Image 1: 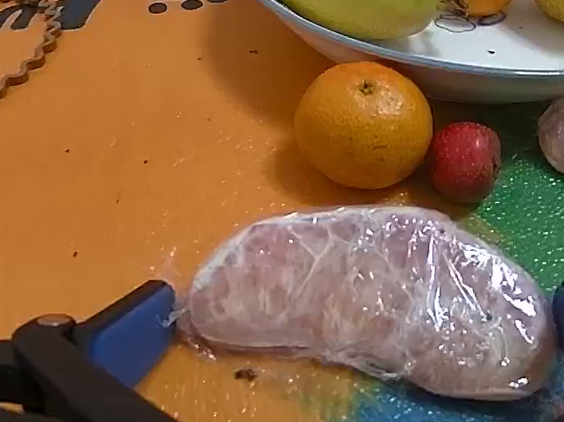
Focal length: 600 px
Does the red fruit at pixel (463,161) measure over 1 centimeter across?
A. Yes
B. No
A
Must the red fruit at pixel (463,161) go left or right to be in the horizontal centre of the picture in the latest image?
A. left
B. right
A
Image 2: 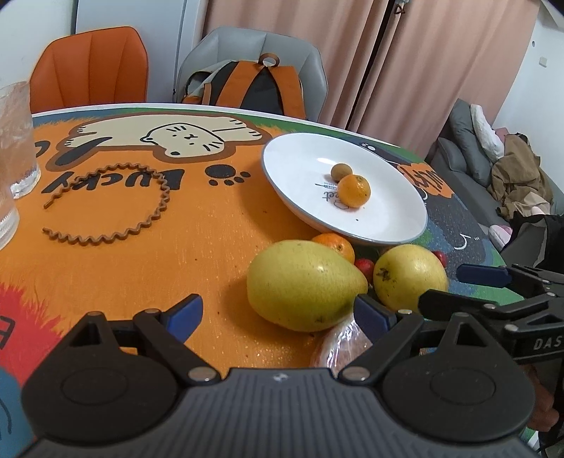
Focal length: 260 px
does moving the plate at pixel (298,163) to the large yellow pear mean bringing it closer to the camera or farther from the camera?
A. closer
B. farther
A
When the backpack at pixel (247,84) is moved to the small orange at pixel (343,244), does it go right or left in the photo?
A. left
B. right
B
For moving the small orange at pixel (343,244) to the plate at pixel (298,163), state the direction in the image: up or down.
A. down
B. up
B
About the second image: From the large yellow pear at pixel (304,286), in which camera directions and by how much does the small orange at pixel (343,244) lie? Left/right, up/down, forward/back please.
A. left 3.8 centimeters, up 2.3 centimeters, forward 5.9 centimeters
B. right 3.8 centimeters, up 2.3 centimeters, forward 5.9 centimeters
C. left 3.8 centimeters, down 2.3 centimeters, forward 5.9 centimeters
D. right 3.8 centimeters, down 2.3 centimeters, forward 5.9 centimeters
B
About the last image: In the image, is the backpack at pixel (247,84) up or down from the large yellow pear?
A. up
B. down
A
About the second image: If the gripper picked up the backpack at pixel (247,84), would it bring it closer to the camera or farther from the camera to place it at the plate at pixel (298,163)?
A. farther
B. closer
B
